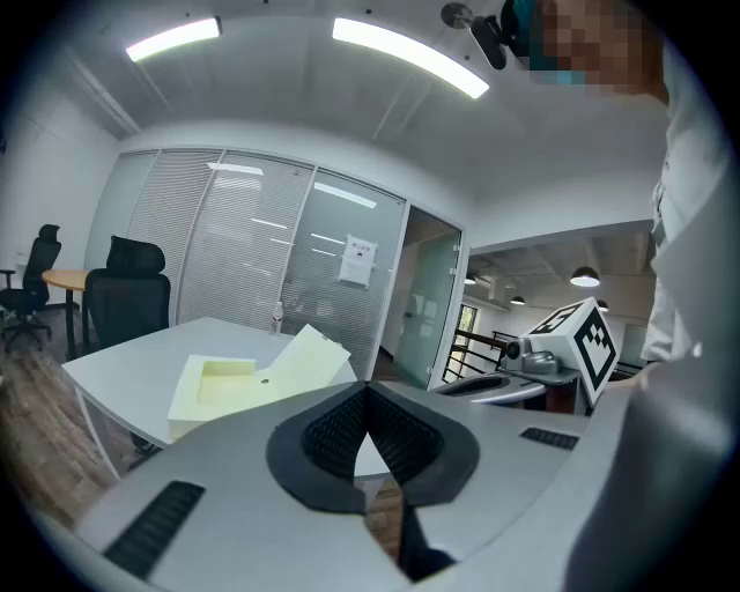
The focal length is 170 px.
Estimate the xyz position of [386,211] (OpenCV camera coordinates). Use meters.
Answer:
(0.204, -0.953, 1.807)

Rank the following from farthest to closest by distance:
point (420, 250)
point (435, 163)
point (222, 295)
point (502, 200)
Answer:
point (420, 250), point (435, 163), point (502, 200), point (222, 295)

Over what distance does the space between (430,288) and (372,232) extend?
1.216m

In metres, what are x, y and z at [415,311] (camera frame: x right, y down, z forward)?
(0.729, 0.226, 2.621)

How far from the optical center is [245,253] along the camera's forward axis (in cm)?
140.8

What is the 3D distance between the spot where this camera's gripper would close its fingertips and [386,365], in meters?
3.017

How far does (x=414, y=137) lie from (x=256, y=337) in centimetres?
285.2

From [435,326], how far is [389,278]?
99.2 centimetres

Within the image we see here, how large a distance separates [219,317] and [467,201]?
3.389m

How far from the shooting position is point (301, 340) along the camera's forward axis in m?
0.619

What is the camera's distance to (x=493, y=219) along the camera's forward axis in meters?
1.909

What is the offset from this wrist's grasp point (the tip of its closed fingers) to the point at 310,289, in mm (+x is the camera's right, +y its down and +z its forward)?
(-559, -123, 1502)

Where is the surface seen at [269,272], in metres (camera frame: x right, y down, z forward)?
(-0.912, -0.229, 1.486)

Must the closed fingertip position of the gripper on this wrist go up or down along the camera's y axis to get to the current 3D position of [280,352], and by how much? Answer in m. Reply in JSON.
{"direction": "down", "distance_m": 0.230}

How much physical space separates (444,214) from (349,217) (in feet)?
4.149

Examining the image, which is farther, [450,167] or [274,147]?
[450,167]

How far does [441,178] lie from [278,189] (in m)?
2.059

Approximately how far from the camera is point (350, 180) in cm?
166.8

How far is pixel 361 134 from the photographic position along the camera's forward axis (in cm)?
168.3

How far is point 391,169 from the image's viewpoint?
5.959ft

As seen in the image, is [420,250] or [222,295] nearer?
[222,295]

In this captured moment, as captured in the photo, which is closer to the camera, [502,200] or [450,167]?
[502,200]

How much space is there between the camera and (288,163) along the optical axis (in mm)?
1463

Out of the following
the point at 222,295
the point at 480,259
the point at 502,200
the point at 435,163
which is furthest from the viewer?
the point at 480,259

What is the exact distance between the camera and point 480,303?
445.3 cm

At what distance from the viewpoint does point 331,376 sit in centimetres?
41.3

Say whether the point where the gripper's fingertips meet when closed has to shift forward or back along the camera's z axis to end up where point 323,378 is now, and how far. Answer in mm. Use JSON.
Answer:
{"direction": "forward", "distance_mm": 312}
